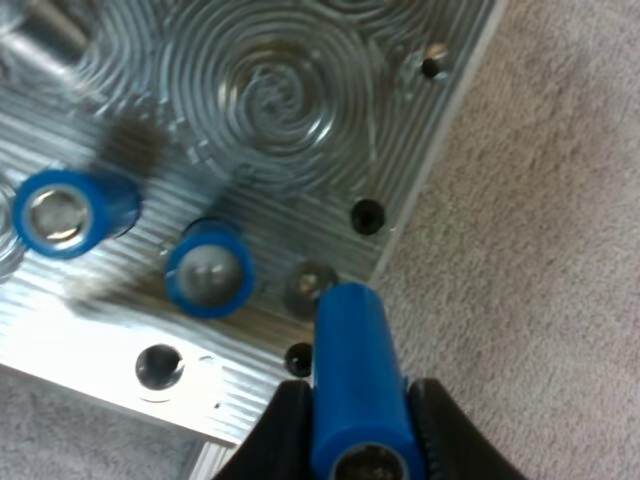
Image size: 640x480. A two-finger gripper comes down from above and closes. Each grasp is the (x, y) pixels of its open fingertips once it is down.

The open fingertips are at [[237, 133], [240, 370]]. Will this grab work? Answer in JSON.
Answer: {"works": true}

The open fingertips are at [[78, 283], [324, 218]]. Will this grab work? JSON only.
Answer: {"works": false, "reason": "blocked"}

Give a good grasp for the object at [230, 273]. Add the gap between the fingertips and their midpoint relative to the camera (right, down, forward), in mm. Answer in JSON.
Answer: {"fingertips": [[219, 367], [224, 138]], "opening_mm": 60, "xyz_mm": [-27, 2, 158]}

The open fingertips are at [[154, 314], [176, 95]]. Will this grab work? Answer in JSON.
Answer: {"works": false, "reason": "slips"}

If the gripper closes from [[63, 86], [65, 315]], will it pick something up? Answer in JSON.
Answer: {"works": true}

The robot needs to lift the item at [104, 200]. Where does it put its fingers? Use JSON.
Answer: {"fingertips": [[1, 268], [160, 131]]}

